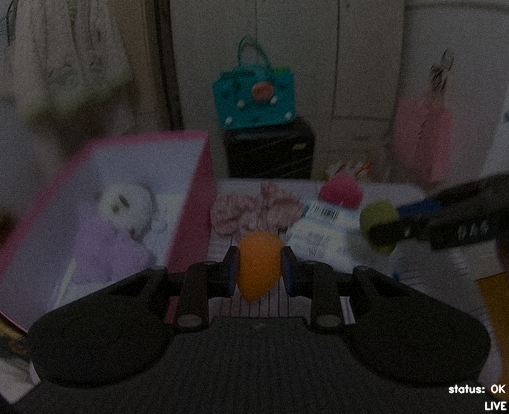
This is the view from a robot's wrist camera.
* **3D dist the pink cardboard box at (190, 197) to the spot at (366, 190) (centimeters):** 30.9
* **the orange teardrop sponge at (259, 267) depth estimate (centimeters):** 15.1
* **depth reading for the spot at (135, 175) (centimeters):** 34.9
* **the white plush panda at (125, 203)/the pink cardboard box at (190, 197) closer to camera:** pink cardboard box
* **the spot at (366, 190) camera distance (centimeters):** 39.2
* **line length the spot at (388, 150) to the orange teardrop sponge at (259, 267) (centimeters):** 116.7
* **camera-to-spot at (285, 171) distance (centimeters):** 97.5
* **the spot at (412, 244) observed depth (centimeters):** 29.1
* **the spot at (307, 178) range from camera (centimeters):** 101.4
